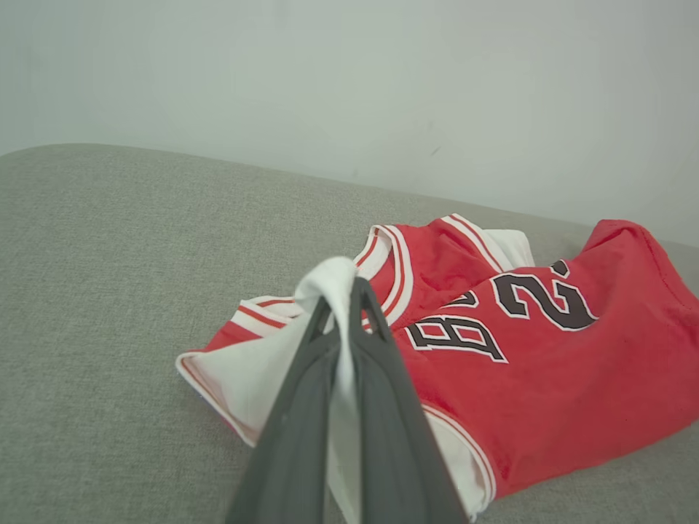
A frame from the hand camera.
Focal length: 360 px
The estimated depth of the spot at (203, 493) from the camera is 150 millimeters.
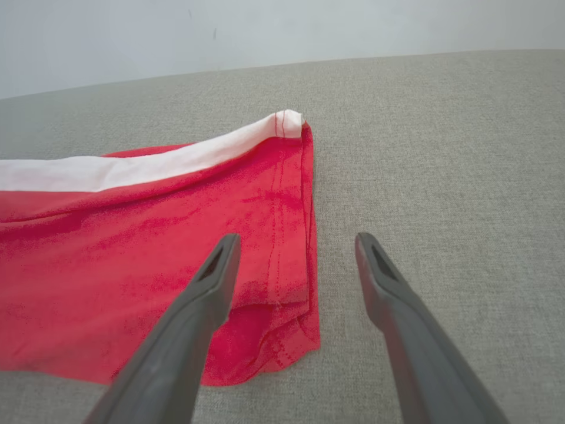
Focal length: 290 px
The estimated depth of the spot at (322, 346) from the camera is 133 millimeters.
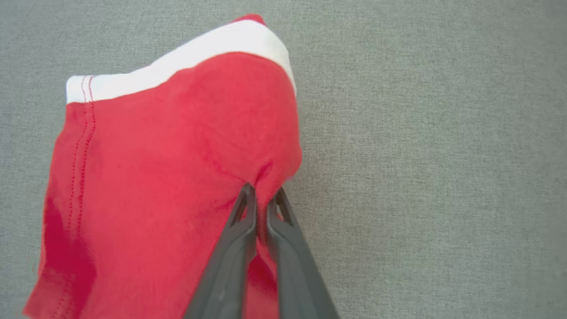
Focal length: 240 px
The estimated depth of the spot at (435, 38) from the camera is 209 millimeters.
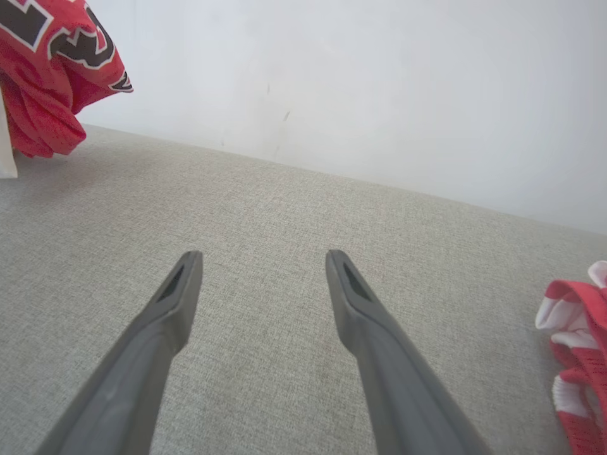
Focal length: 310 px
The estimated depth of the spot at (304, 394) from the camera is 143 millimeters.
